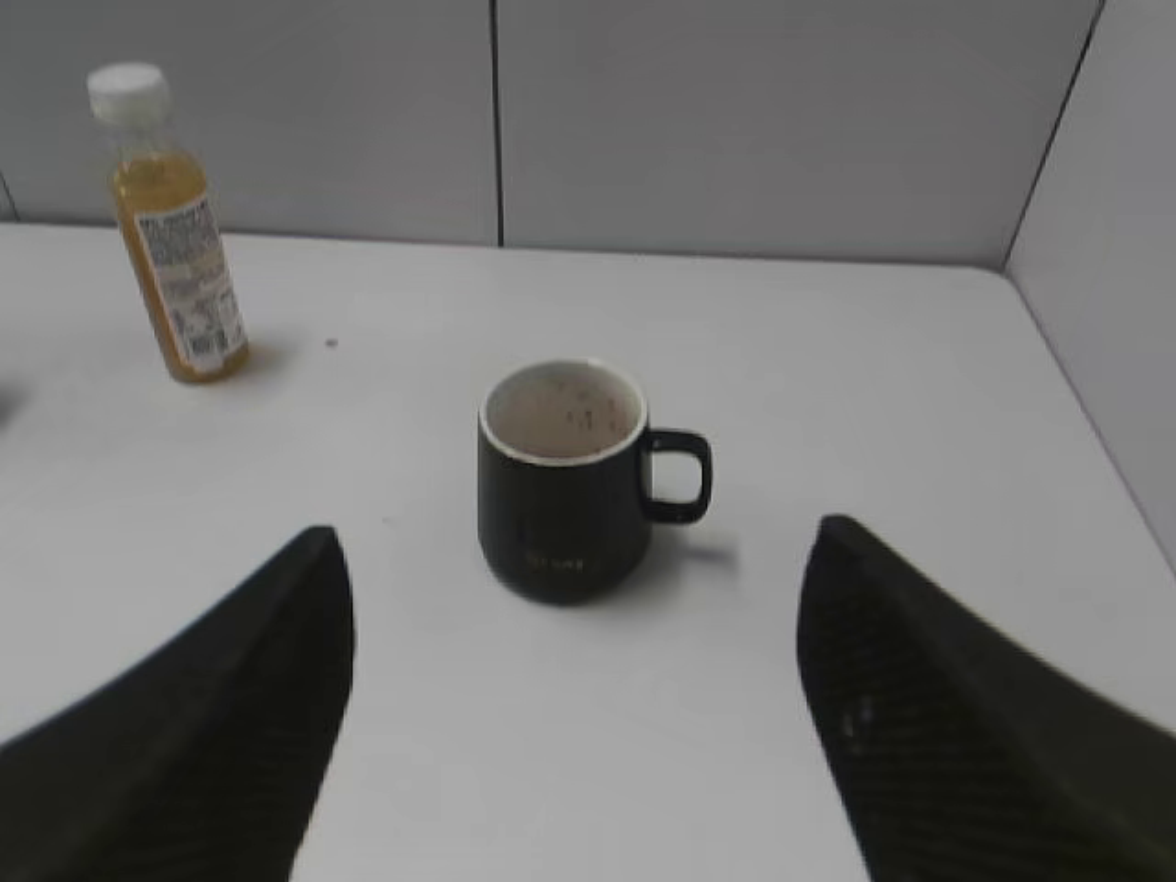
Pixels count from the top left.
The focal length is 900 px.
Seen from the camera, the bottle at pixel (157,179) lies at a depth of 19.5 inches.
